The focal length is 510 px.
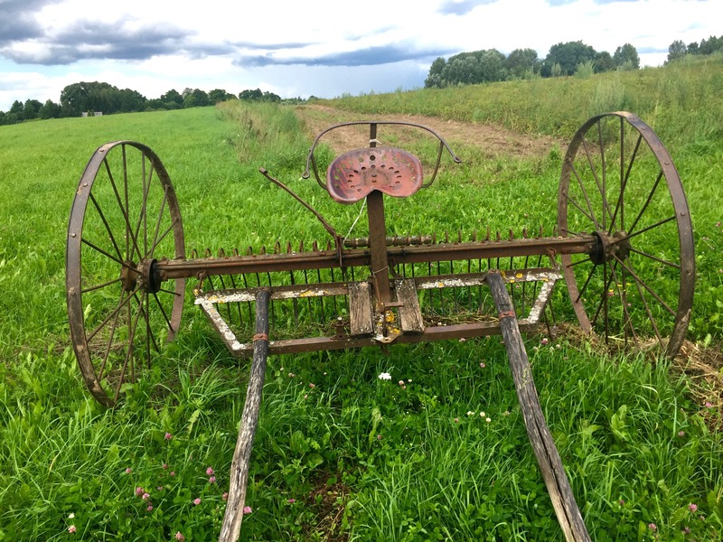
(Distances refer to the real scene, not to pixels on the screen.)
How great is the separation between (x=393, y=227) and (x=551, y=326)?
6.78 feet

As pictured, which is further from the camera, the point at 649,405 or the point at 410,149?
the point at 410,149

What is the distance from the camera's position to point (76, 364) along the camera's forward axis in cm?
287

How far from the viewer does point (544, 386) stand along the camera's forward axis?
2.54m

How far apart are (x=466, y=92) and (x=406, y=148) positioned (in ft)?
29.3

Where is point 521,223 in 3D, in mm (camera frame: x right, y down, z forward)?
(1509, -449, 4793)

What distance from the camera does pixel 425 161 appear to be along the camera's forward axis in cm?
859

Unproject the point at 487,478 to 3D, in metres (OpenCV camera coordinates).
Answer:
(0.50, 0.83, 2.03)

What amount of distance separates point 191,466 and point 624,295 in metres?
2.41

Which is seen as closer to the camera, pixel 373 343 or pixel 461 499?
pixel 461 499

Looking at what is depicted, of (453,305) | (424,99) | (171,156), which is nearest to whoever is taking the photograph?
(453,305)

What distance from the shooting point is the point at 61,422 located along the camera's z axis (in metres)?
2.42

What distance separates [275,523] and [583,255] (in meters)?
3.20

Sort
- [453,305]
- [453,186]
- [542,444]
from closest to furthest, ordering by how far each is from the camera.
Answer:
[542,444]
[453,305]
[453,186]

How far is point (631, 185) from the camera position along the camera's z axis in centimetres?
576

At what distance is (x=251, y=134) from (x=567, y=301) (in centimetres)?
1043

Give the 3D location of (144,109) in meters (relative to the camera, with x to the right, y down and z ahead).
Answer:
(-19.04, -14.14, 44.41)

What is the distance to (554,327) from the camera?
120 inches

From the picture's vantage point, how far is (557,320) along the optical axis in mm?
3365

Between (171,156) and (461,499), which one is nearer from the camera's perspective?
(461,499)

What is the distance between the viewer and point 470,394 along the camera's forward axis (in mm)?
2584

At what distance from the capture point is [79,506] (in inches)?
75.5

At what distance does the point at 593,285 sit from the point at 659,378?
4.06ft
